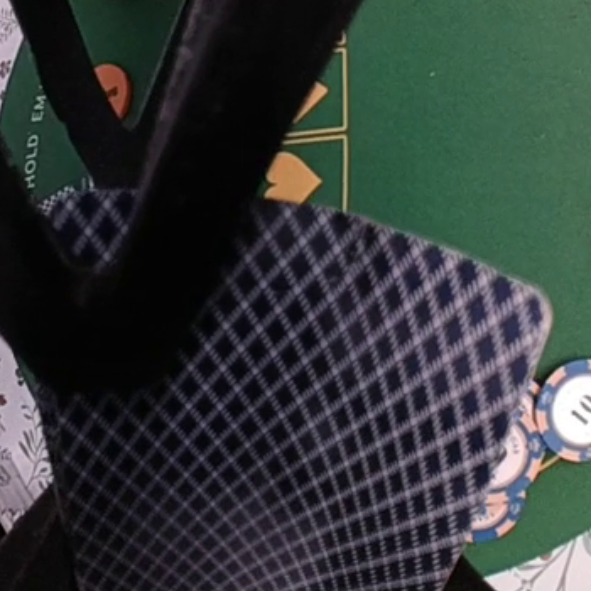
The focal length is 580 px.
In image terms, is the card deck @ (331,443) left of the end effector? No.
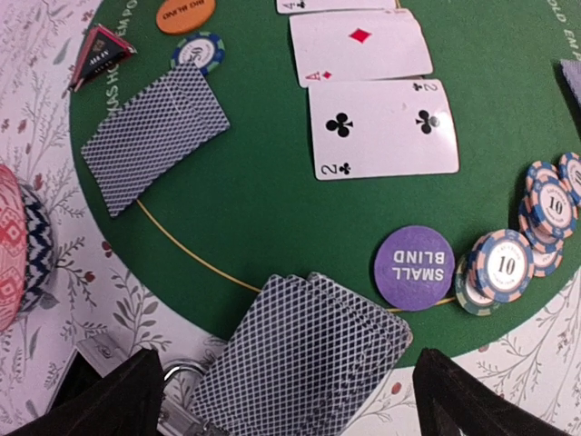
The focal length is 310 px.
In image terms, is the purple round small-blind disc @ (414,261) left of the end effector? No.
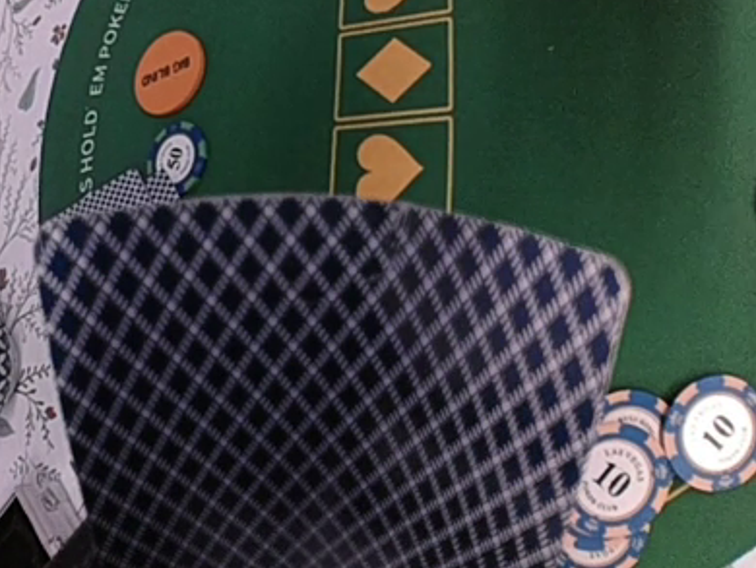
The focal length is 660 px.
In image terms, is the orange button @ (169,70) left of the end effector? Yes.
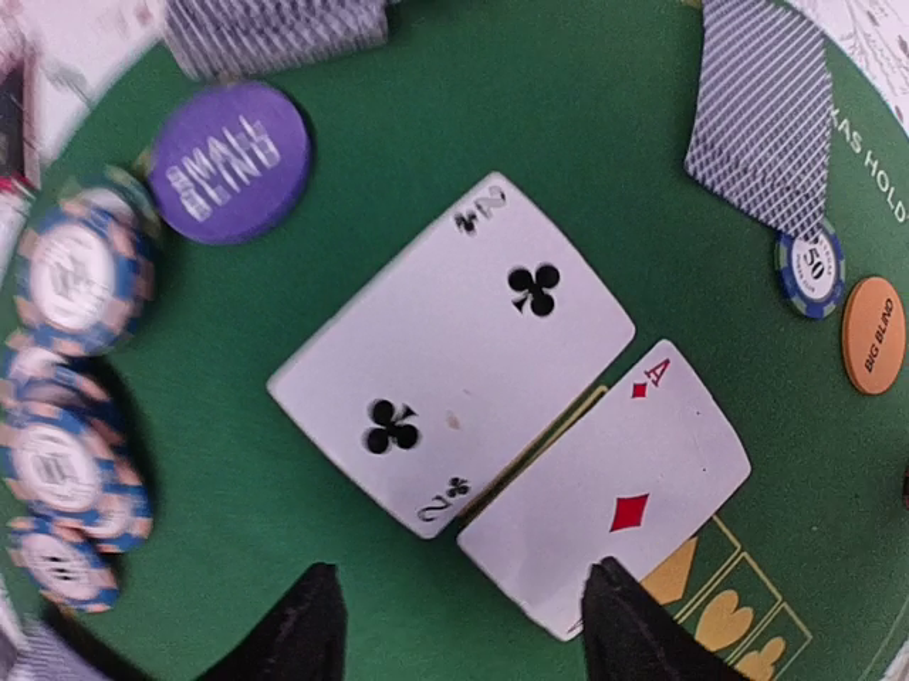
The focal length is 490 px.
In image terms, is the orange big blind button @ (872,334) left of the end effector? No.
